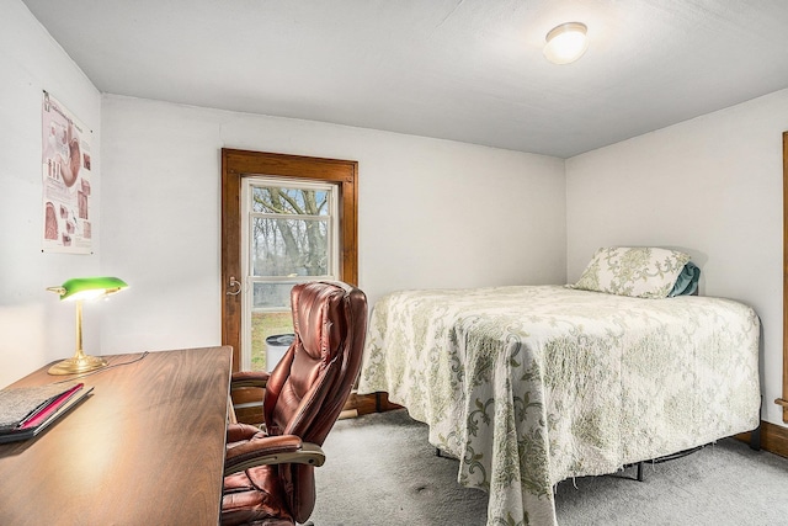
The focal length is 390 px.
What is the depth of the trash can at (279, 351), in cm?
299.6
